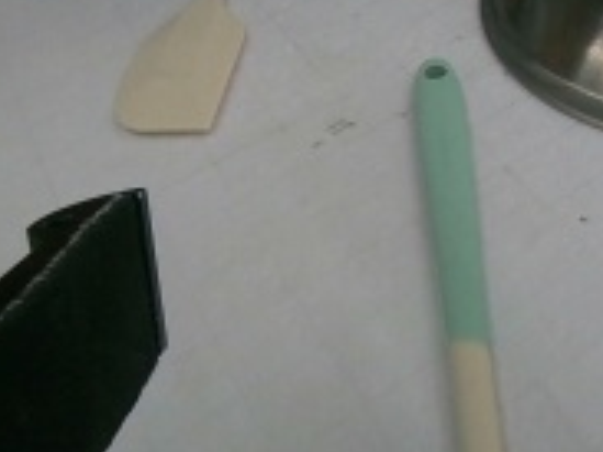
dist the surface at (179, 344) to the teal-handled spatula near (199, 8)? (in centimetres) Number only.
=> 15.2
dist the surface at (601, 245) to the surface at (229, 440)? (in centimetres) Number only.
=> 10.6
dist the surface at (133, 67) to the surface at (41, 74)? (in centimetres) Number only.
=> 3.8
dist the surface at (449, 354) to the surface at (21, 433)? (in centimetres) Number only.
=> 12.0
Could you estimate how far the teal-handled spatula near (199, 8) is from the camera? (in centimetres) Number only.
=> 29.2
